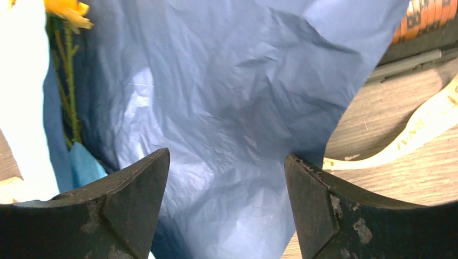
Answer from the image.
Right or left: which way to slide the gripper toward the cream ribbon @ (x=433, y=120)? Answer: right
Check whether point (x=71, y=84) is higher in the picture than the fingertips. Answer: yes
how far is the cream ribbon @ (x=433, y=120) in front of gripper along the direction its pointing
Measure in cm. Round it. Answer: 4
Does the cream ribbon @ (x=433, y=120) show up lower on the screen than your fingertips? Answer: no
